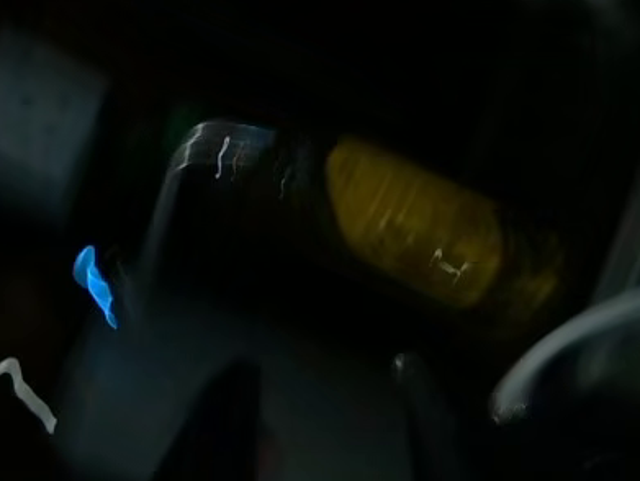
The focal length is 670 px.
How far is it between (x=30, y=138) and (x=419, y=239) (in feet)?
0.875

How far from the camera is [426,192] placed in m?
0.436

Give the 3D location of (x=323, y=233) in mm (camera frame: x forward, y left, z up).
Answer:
(433, -2, 4)

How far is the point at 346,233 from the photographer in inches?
17.06

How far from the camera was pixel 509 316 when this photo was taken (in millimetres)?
438

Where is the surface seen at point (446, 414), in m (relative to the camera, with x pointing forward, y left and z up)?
(0.083, -0.016, -0.022)

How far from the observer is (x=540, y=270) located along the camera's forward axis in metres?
0.437

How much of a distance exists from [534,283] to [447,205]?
75mm

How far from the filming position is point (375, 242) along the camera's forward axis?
434mm

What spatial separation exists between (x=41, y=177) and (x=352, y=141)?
208 mm

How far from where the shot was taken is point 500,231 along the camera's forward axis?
44.2 cm

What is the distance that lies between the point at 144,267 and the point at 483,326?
22.9cm

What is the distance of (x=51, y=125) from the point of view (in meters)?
0.434

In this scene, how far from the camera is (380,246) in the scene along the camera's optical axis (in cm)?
43.5

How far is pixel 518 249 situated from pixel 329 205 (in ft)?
0.412

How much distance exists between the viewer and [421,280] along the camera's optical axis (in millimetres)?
438

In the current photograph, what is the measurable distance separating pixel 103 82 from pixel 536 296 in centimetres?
32.1

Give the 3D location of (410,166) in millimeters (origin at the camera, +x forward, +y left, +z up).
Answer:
(440, -58, 48)
